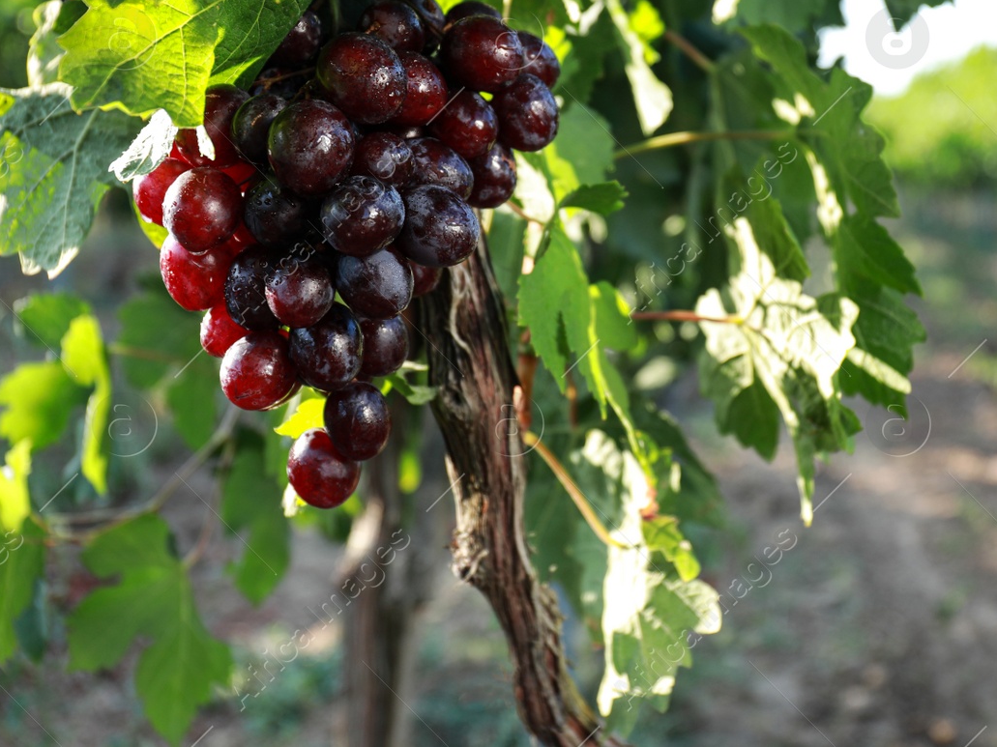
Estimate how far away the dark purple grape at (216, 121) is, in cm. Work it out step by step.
Edge pixels: (218, 86), (218, 168)
Physical size ≈ 2.3 cm
Size in pixels = 168 - 86 = 82 px
Focal length ≈ 1940 px
Depth = focal length · physical size / size in pixels = 1940 · 2.3 / 82 = 54.4 cm
